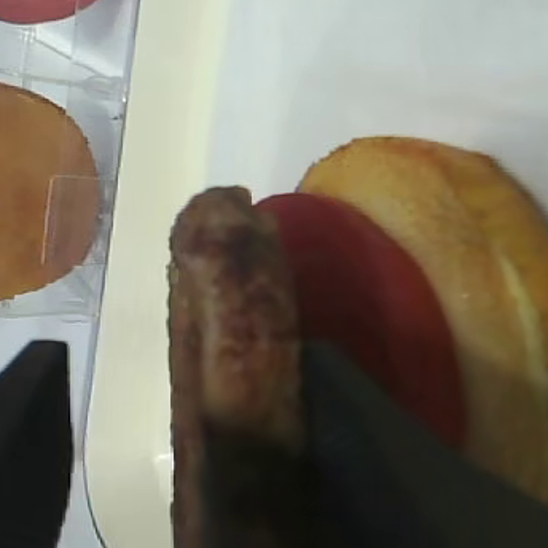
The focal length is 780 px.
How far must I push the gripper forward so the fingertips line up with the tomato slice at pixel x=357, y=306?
2.0 centimetres.
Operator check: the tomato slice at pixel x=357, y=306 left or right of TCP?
Right.
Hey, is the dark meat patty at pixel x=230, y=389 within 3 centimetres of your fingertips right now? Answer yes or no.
Yes.
